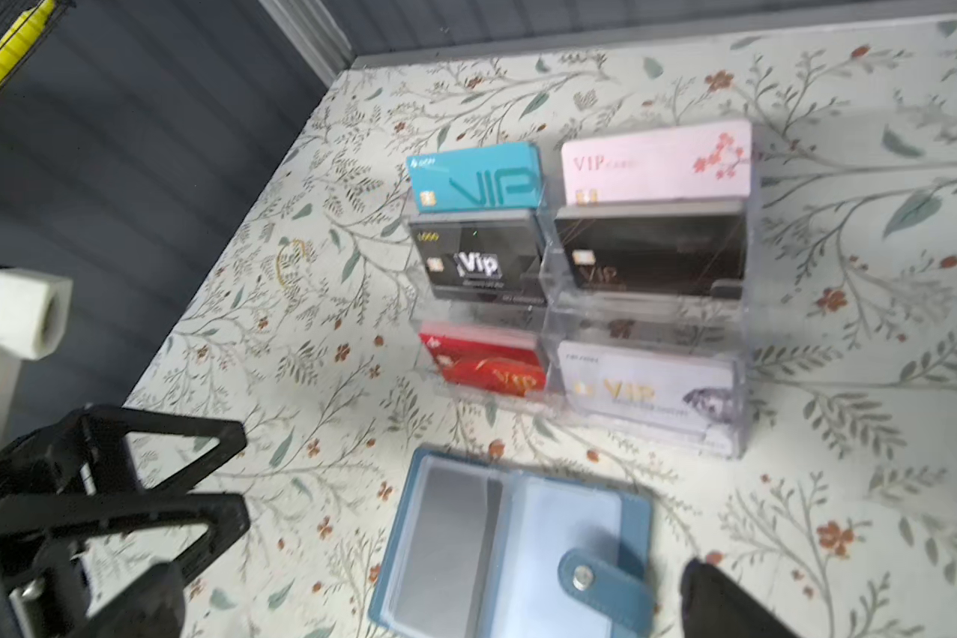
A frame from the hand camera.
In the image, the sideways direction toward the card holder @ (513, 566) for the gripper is right.
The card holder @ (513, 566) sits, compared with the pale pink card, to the left in the photo.
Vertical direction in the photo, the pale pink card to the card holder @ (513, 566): down.
